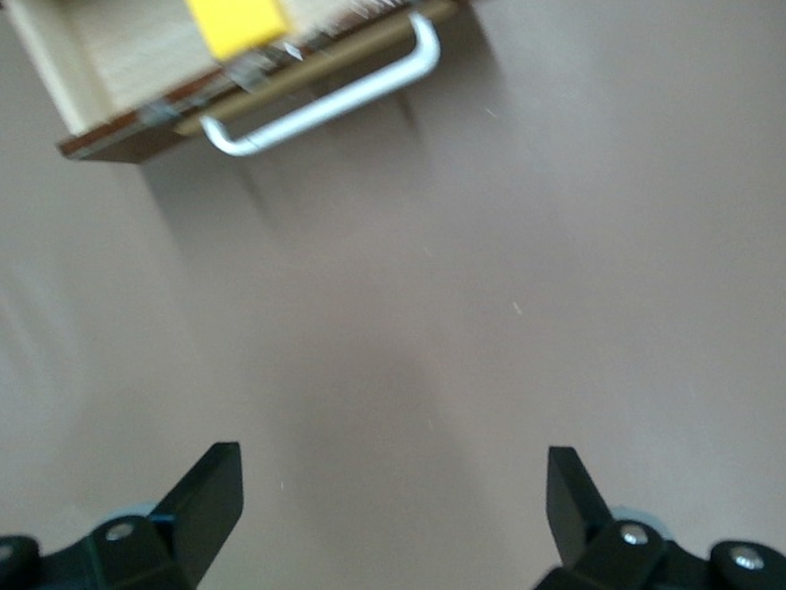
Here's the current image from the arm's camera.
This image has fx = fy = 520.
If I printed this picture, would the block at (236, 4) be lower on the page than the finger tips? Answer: No.
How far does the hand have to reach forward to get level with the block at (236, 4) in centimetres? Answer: I'd say 19.1 centimetres.
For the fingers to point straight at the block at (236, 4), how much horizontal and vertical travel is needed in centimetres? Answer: Needs 11.3 centimetres to the left and 20.7 centimetres up to point at the block at (236, 4).
